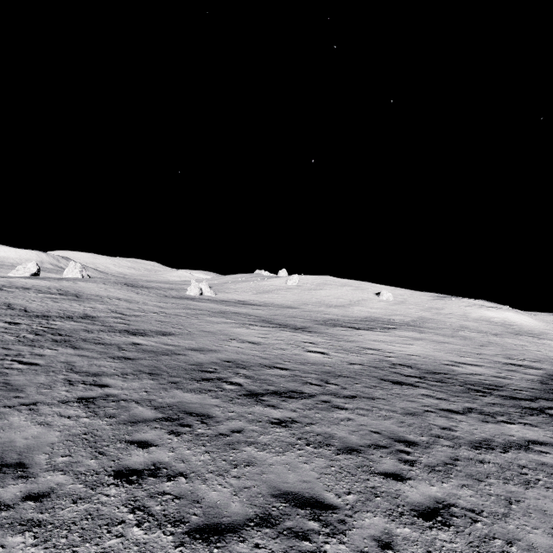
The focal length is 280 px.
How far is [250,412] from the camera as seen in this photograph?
341 inches

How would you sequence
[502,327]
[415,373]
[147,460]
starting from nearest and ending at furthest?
[147,460]
[415,373]
[502,327]

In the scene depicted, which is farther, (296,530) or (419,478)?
(419,478)

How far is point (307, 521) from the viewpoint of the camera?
475 centimetres

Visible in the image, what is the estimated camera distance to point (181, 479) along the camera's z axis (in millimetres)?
5398

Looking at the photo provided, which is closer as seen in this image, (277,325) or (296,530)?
(296,530)

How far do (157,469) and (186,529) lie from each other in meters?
1.62

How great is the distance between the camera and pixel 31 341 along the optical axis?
540 inches

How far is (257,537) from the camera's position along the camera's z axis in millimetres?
4340

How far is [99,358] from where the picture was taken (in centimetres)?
1238

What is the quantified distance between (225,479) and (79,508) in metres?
2.44

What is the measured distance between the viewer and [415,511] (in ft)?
17.2

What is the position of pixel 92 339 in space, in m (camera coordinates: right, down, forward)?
(-10.43, 3.54, 15.63)

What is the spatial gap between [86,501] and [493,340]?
44.7 m

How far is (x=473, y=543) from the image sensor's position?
4691mm

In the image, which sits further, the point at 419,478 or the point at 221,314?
the point at 221,314

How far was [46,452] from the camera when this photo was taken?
5750 millimetres

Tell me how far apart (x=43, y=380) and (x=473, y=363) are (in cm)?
2624

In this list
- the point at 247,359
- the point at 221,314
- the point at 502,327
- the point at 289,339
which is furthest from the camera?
the point at 502,327

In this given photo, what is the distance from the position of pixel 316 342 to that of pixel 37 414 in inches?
710

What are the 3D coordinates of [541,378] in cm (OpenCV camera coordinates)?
(1784, 690, 1862)

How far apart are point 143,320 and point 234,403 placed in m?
18.0

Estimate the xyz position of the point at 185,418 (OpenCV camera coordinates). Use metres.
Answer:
(-2.58, 4.02, 7.82)
